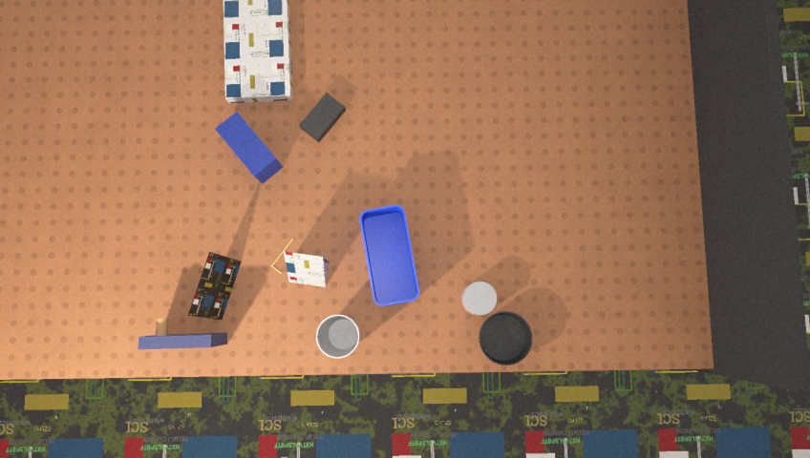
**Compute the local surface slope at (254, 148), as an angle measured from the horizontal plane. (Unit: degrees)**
0 degrees

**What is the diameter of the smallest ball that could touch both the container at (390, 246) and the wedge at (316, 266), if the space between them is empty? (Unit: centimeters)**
7.2 centimetres

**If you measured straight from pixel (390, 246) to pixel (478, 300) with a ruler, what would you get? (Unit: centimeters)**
19.4 centimetres

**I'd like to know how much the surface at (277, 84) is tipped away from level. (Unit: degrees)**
0 degrees

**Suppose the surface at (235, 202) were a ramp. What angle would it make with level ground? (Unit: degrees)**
0 degrees

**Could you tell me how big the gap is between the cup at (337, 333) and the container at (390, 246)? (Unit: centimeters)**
4.8 centimetres

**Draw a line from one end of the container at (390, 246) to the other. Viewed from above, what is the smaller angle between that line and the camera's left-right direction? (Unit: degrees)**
80 degrees

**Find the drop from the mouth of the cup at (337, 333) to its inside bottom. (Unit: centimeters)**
10.7 centimetres

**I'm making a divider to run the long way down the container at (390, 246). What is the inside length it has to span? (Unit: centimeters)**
16.8 centimetres

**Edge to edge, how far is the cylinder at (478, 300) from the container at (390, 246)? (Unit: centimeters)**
8.2 centimetres

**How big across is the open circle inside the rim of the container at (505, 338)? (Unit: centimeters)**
9.2 centimetres

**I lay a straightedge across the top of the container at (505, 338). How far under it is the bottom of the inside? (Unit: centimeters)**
3.3 centimetres

